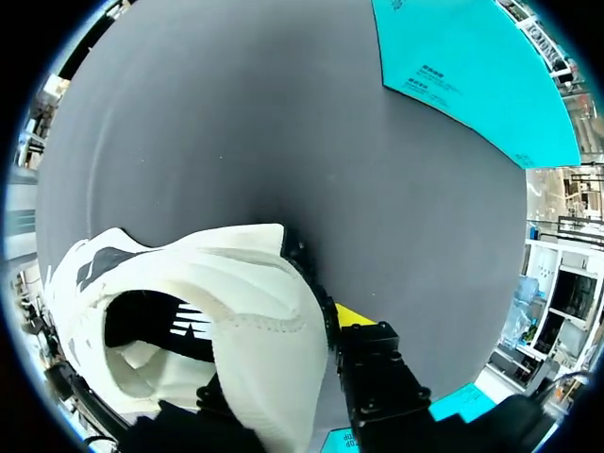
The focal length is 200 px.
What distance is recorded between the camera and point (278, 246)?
0.387 ft

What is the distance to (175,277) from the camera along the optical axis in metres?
0.072

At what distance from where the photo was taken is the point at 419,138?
0.487 feet

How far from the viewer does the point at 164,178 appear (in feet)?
0.391

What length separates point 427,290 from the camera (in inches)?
6.43

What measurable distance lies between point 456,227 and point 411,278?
0.071 m

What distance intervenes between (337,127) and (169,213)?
0.146 m

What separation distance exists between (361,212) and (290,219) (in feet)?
0.175

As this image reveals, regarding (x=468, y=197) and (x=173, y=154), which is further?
(x=468, y=197)

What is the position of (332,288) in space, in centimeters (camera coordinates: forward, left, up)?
(14.7, -1.2, -4.3)

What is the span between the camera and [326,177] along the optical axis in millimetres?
139

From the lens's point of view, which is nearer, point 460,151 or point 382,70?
point 382,70

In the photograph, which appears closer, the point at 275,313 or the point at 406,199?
the point at 275,313

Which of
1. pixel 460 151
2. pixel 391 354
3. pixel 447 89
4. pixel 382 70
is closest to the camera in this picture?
pixel 391 354

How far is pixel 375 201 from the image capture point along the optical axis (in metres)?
0.147

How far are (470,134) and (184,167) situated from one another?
0.955 feet

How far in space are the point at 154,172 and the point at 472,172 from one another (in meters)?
0.309

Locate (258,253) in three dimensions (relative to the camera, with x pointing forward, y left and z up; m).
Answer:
(0.108, 0.033, -0.012)

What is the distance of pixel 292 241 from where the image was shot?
0.139 metres

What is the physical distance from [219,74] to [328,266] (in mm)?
191

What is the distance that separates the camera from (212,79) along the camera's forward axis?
0.116 metres

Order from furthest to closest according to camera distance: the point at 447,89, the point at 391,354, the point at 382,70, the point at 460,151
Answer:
the point at 460,151 > the point at 382,70 > the point at 447,89 > the point at 391,354

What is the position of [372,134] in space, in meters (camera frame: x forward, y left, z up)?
(0.142, -0.045, 0.078)
